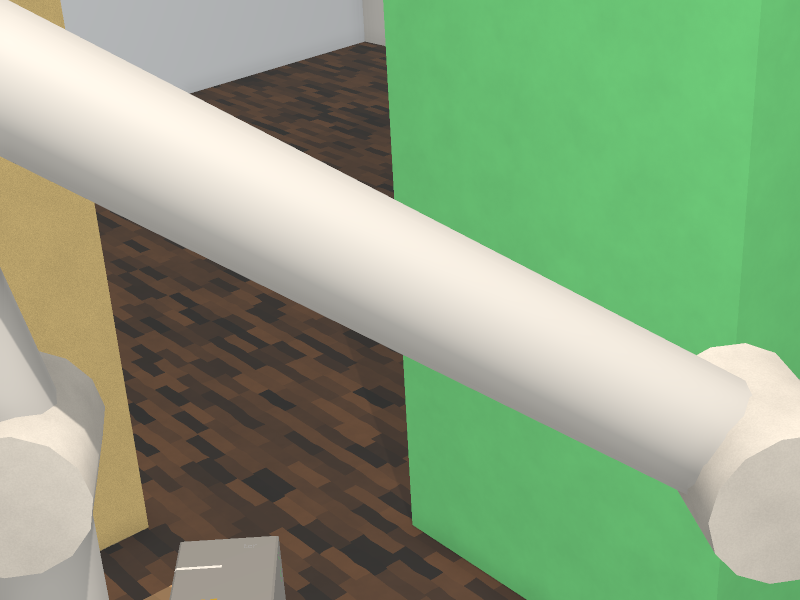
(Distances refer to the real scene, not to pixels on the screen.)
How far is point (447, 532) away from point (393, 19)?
782 mm

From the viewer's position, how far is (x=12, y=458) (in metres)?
0.533

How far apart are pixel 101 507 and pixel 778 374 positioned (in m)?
1.587

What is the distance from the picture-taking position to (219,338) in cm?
263.8

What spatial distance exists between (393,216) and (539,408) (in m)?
0.098

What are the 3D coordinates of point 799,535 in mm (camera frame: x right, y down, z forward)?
(163, 96, 520)

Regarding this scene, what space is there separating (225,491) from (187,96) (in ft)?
5.598

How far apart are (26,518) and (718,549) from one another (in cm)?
29.1

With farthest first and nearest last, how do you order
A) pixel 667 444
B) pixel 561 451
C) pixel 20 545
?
pixel 561 451
pixel 20 545
pixel 667 444

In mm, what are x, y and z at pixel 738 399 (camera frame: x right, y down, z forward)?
(139, 41, 524)

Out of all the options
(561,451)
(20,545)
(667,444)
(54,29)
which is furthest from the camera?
(561,451)

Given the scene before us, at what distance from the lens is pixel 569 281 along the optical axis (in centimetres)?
155.6

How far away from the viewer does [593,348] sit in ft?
1.665

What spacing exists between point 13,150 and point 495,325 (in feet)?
0.638

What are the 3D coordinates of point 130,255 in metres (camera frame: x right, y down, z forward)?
(-0.644, -0.106, 3.047)

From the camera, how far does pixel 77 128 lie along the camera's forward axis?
0.469m

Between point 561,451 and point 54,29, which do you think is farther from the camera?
point 561,451

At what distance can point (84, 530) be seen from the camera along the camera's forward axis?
21.77 inches

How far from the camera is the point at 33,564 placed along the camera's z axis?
557 millimetres

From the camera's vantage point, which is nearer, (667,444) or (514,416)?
(667,444)

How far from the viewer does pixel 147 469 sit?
2209 millimetres

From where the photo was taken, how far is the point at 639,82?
136.9cm
